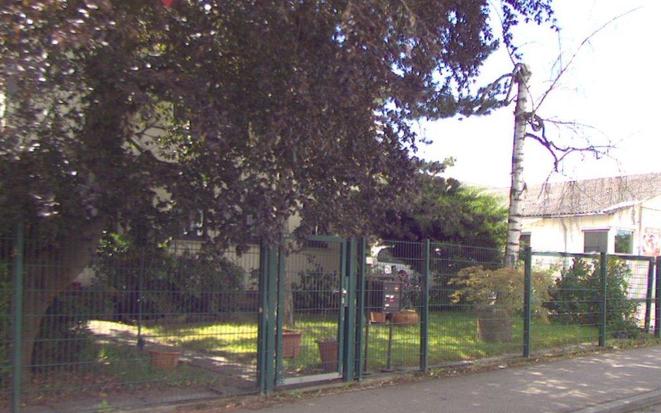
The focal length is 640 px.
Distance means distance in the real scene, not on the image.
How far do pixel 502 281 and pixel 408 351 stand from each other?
9.29ft

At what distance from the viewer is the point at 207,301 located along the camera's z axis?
546 inches

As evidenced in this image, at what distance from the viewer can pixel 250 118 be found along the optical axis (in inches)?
214

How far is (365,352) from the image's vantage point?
30.1 feet

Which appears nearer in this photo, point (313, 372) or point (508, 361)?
point (313, 372)

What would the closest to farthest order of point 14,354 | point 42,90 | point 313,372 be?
point 42,90 < point 14,354 < point 313,372

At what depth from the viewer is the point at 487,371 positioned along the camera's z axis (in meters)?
8.58

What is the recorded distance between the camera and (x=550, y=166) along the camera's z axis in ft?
42.9

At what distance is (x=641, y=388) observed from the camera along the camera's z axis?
792 cm

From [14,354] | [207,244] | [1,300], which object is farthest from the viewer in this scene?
[207,244]

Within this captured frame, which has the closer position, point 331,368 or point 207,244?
point 207,244

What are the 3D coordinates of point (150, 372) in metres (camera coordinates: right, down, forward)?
(-1.94, 1.71, 6.73)

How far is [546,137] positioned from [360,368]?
26.8 feet

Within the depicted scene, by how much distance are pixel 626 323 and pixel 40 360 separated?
1124 cm

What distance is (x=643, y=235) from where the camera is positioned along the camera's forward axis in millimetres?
28904

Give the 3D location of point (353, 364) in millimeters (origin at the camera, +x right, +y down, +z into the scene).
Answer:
(275, 1808, 7476)

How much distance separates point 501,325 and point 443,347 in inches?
79.5

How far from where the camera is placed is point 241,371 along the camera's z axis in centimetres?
763

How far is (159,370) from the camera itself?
6.91 metres

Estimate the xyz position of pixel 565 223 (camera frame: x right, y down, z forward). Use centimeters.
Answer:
(1059, 77, 2916)

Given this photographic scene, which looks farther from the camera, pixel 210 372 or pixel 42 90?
pixel 210 372

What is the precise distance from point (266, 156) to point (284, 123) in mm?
434

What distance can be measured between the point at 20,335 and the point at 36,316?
0.26m
